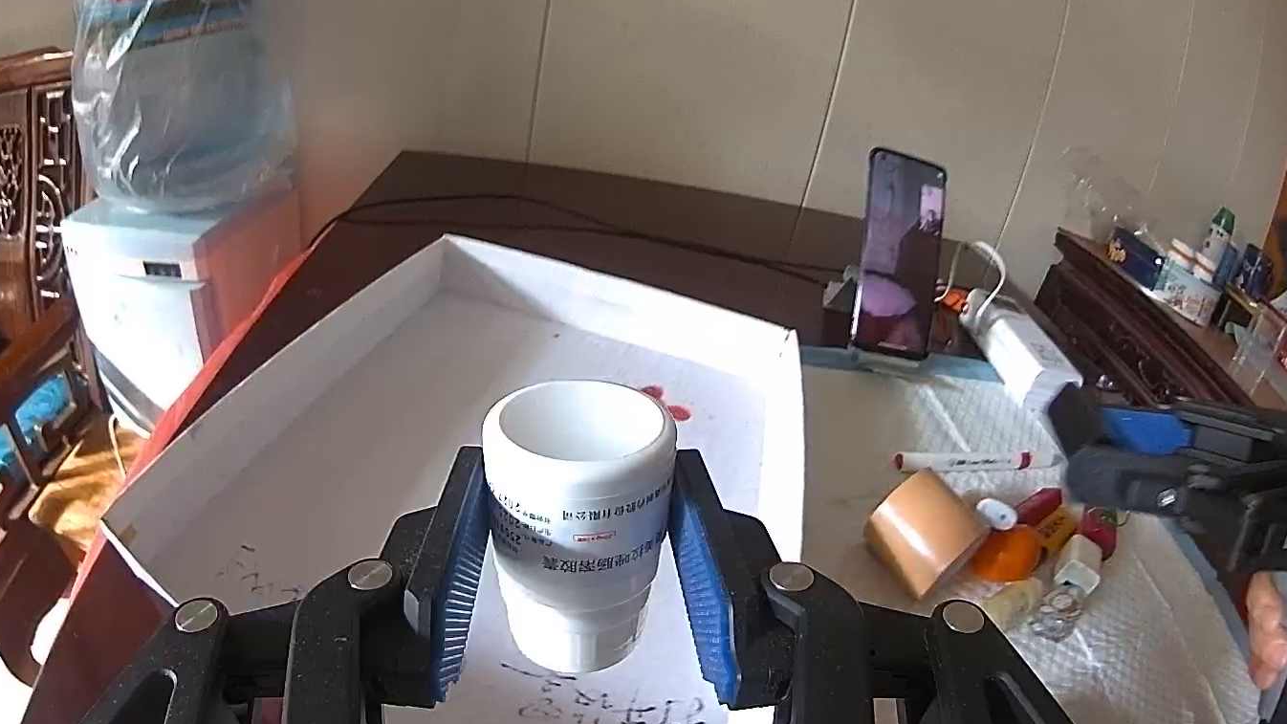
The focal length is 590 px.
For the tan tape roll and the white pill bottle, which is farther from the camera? The tan tape roll
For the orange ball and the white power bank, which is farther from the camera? The white power bank
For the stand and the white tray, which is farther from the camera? The stand
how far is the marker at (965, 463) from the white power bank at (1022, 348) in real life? 175 mm
